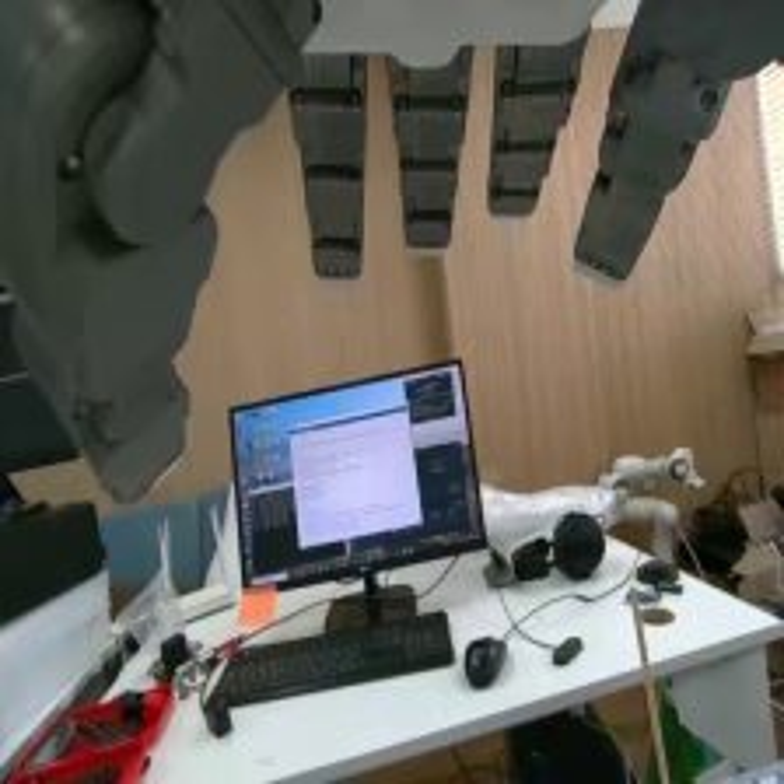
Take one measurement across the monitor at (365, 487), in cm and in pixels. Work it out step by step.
Real span: about 52.3 cm
Edges: (240, 506), (476, 472)
Span in the image = sqrt((476 - 240)^2 + (506 - 472)^2) = 238 px
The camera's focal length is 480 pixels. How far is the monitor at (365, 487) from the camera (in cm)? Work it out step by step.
Depth = focal length * real span / span in the image = 480 * 52.3 / 238 = 105.5 cm
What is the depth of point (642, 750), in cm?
157.7
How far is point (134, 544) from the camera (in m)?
2.303
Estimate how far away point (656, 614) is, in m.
0.850
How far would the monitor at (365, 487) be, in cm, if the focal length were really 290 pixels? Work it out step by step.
Depth = focal length * real span / span in the image = 290 * 52.3 / 238 = 63.7 cm
